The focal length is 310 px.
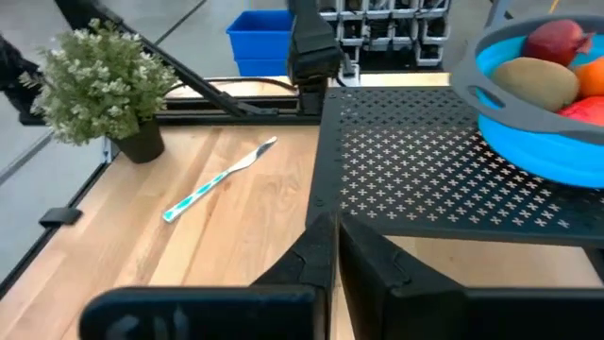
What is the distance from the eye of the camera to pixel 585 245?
8.86 inches

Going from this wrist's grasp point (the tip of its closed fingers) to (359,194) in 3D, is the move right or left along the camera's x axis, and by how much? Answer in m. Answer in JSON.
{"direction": "right", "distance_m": 0.039}

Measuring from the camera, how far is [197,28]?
3.101 metres

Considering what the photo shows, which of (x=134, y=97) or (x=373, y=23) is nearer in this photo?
(x=134, y=97)

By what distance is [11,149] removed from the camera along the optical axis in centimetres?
206.2

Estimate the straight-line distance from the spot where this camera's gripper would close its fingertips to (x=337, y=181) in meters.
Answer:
0.175

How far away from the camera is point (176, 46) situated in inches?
110.05

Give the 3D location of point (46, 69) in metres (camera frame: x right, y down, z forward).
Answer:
(-0.341, -0.135, 0.400)

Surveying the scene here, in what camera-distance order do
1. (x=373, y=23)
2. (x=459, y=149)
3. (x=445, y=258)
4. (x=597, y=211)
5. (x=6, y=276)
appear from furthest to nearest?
1. (x=373, y=23)
2. (x=6, y=276)
3. (x=445, y=258)
4. (x=459, y=149)
5. (x=597, y=211)

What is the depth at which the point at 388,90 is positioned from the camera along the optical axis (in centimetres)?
38.1

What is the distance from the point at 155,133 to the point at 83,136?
0.112 m

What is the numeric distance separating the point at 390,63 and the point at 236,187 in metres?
2.017

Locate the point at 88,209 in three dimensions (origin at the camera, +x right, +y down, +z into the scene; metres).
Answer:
(-0.339, 0.060, 0.475)

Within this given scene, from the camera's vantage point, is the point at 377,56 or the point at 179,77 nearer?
the point at 179,77

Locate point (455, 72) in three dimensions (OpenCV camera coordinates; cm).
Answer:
(12.4, -8.1, 24.7)

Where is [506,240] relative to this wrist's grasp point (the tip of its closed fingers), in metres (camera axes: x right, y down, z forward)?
(0.147, 0.035, 0.125)

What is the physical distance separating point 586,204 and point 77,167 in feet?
2.379

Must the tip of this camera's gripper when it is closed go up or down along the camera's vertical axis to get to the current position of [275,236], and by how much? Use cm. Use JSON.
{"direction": "down", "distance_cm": 6.9}

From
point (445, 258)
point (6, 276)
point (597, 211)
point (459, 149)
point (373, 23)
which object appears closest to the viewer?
point (597, 211)

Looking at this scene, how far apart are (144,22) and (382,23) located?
2.643 meters

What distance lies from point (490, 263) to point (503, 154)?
0.159 metres

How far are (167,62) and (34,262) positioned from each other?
0.350 metres

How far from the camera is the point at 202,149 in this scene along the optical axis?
552 millimetres

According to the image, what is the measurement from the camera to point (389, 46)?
2088 millimetres

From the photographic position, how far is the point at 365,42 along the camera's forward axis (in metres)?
2.111

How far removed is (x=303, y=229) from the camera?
412mm
